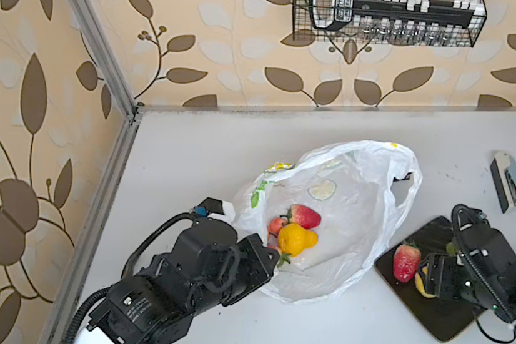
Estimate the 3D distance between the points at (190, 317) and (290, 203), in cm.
51.7
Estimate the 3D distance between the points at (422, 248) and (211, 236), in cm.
51.4
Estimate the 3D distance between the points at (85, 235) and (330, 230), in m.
0.561
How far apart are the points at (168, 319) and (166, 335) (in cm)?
2.1
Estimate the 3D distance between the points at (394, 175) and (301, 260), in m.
0.318
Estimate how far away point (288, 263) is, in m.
0.933
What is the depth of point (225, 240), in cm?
52.3
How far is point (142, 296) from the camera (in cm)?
49.7
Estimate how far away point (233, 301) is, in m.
0.646
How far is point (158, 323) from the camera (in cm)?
47.7
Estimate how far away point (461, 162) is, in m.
1.108
